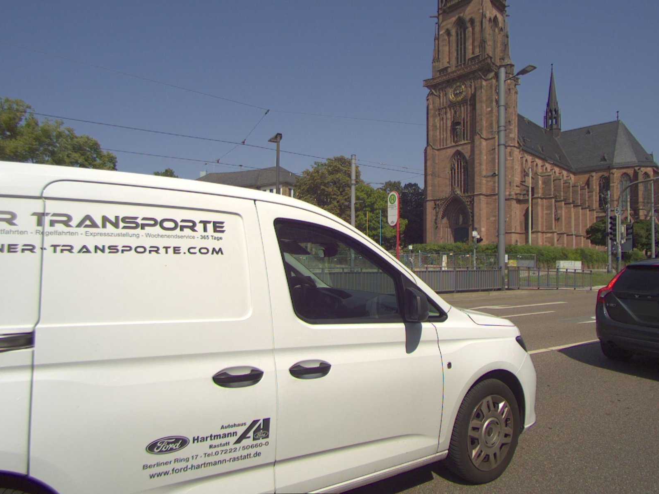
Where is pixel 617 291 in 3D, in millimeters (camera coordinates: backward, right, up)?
(-5579, 3823, -566)

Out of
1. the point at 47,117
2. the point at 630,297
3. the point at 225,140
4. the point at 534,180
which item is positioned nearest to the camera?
the point at 47,117

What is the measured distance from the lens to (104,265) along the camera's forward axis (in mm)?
1511

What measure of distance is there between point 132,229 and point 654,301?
5993 millimetres

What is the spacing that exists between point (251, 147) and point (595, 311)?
5.63 metres

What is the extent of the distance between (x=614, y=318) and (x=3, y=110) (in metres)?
6.43

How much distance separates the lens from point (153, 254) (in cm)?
173

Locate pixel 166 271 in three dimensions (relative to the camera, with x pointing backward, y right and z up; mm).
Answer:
(-1621, -665, -97)

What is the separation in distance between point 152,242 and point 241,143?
612 millimetres

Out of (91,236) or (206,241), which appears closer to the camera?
(91,236)

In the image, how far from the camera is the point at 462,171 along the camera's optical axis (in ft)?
236

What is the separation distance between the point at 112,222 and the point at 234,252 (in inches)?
20.5

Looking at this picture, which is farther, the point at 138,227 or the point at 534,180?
the point at 534,180

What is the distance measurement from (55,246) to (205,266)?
1.82 feet

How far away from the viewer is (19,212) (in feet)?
4.87

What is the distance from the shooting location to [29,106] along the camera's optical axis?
1494 millimetres

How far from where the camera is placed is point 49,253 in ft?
4.95

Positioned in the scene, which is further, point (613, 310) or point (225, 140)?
point (613, 310)

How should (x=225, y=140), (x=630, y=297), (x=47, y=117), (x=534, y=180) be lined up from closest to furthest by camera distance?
(x=47, y=117) < (x=225, y=140) < (x=630, y=297) < (x=534, y=180)

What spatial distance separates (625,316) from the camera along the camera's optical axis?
18.0 ft

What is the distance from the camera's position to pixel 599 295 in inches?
222

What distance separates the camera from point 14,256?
4.68 feet

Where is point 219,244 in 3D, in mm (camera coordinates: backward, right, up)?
(-1803, -496, 11)
